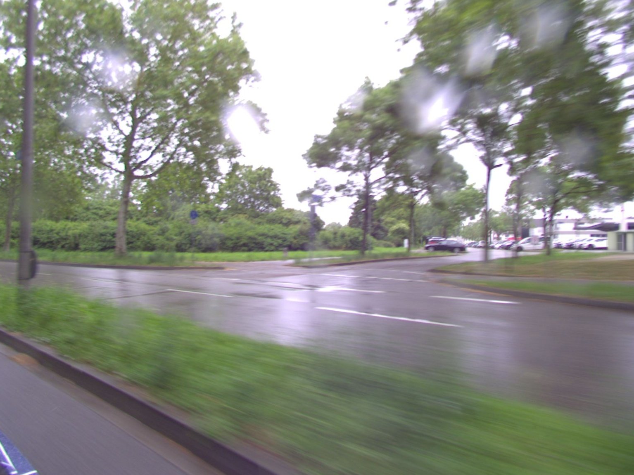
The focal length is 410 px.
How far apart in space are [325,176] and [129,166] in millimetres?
11983

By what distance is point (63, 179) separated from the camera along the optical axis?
32443 millimetres

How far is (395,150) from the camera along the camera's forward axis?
26.6 meters

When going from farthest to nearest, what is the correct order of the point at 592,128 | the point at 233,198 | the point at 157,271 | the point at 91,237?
the point at 233,198, the point at 91,237, the point at 157,271, the point at 592,128

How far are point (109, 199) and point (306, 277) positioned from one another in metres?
54.4

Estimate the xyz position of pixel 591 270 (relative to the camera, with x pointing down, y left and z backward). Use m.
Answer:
(1.12, -9.63, -14.37)

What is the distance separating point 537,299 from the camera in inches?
363

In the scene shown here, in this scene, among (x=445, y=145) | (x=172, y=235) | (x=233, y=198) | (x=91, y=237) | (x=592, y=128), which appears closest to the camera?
(x=592, y=128)

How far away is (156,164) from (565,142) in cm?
2292

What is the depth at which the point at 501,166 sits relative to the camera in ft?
57.9

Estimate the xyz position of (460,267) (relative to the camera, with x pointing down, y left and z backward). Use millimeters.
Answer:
(1291, -6395, -18283)

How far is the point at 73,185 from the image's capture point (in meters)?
32.8

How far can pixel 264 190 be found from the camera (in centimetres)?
5519

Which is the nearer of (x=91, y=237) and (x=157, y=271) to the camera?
(x=157, y=271)

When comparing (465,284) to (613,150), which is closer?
(465,284)

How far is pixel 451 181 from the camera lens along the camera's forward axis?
30904 mm

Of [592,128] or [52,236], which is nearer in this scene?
[592,128]

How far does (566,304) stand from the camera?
27.5 ft

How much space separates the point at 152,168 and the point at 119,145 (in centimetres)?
237

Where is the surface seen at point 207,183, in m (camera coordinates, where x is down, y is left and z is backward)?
(-3.15, 6.52, -24.59)

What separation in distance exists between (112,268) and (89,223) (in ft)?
109

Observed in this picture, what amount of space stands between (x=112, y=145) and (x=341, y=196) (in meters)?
15.0

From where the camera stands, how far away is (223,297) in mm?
10669
